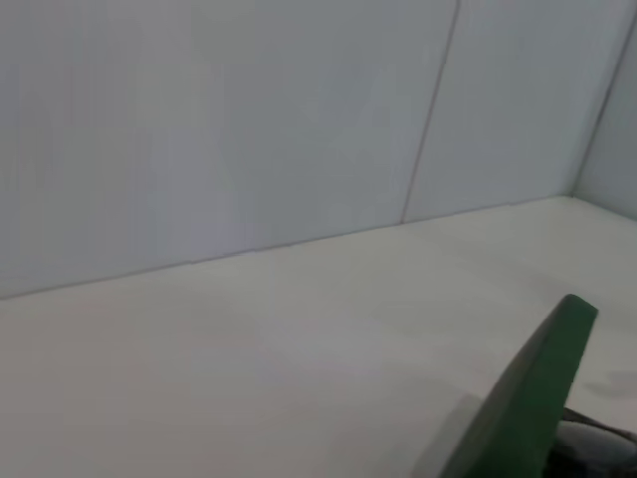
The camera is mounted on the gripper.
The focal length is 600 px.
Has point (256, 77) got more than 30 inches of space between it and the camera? No
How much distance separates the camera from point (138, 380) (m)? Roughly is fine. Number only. 0.31
